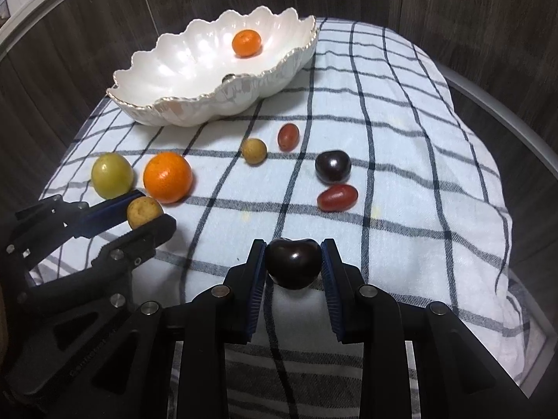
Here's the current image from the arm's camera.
To fit around the small tan fruit @ (x=254, y=151), the fingers should spread 2.3 centimeters.
From the viewpoint of this photo, the speckled fruit @ (x=145, y=212) is 12.6 centimeters away.
The range from the camera to the checked cloth @ (x=406, y=146) is 20.2 centimeters.
Checking the dark cherry @ (x=292, y=263) against the small tan fruit @ (x=254, y=151), the farther from the camera turns out to be the small tan fruit.
